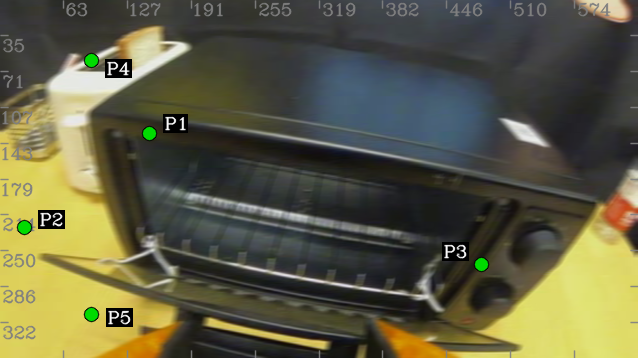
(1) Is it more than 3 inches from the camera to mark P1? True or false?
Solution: True.
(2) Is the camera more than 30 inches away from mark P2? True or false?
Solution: False.
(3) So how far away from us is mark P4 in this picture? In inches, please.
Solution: That's 13.3 inches.
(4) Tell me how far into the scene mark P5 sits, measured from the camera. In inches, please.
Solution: Its depth is about 10.0 inches.
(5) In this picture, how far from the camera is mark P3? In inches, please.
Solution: The depth is 8.8 inches.
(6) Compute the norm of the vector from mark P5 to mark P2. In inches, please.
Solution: About 7.0 inches.
